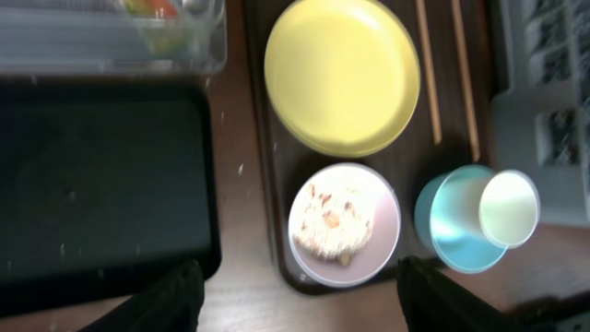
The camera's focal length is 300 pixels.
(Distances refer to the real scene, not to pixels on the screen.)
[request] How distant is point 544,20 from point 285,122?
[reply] Around 32.1 centimetres, point to point.
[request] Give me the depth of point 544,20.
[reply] About 34.0 centimetres from the camera.
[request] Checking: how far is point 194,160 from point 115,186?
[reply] 7.9 centimetres
